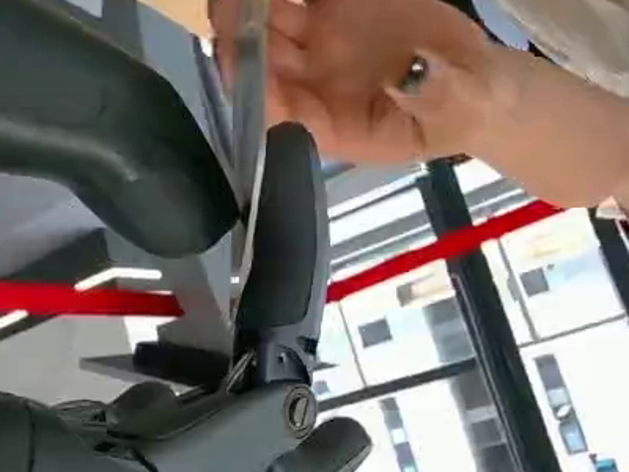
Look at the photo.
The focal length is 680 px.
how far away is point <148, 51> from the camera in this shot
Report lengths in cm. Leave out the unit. 141.9
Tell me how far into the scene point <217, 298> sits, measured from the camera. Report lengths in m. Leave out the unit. 1.256
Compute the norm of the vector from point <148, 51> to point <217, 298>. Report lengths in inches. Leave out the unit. 21.9
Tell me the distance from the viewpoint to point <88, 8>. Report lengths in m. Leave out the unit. 1.588
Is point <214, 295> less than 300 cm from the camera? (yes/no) Yes.
